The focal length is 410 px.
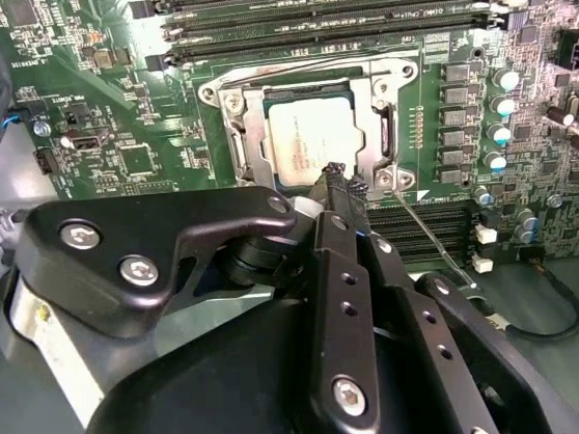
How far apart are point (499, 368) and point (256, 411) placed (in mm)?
62

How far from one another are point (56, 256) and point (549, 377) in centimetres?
20.1

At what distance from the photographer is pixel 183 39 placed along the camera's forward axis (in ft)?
0.600

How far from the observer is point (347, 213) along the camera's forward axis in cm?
13.4

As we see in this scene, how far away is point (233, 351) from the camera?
0.229ft

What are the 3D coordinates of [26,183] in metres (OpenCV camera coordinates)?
(-0.153, -0.020, 0.243)

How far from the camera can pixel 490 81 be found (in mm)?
189

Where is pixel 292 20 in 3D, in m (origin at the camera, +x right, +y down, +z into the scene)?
(0.001, -0.084, 0.178)

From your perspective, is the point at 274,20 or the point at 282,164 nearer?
the point at 274,20

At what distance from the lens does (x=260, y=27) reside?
180mm

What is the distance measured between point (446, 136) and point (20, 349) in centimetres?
18.4

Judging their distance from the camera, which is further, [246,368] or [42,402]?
[42,402]

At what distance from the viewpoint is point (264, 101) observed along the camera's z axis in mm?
192

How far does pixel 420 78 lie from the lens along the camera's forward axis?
0.190m

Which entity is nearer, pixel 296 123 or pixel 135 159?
pixel 296 123

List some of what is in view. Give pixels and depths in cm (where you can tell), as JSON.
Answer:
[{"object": "thin wire lever", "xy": [431, 236]}, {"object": "cpu cover", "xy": [245, 131], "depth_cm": 20.0}]

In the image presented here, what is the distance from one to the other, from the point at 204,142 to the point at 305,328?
15.2 cm

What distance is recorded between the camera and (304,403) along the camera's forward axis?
2.40 inches
